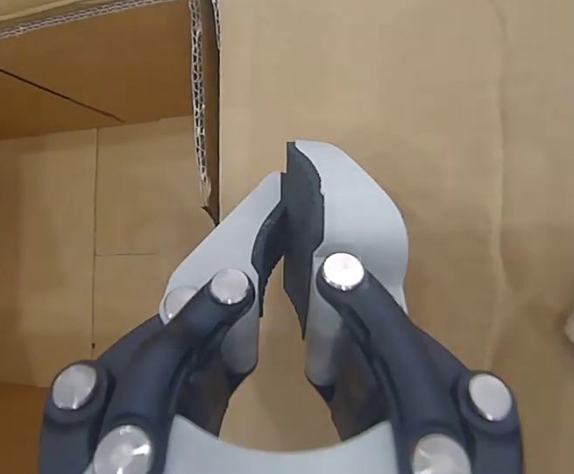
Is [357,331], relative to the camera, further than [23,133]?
No

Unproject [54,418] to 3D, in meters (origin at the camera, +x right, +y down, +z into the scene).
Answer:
(-0.037, 0.029, 0.070)

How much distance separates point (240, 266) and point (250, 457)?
0.041m

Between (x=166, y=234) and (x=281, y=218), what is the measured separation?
24.8 cm

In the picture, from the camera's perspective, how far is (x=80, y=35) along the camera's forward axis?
19.7 cm

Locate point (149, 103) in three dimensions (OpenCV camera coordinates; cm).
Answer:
(-10.5, -9.9, 30.3)

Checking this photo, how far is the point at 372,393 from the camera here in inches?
3.12

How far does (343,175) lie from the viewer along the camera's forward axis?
105 mm

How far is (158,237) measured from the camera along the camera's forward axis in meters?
0.344

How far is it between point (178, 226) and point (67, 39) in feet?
0.550

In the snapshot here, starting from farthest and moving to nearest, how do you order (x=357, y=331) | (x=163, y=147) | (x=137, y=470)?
(x=163, y=147) > (x=357, y=331) > (x=137, y=470)

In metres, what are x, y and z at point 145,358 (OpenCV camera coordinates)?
(-0.025, 0.021, 0.076)

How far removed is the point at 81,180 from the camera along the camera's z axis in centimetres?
36.5

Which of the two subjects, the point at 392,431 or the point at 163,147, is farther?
the point at 163,147

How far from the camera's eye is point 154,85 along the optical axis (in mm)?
269

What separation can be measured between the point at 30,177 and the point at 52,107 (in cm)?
10.7

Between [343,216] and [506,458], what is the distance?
0.053 metres

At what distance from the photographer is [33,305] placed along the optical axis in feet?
1.238

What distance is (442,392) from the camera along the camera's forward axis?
0.232 feet

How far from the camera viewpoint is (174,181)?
34.0cm

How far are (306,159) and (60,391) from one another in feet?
0.241

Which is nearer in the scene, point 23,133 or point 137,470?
point 137,470

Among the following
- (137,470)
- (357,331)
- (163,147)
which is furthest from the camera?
(163,147)
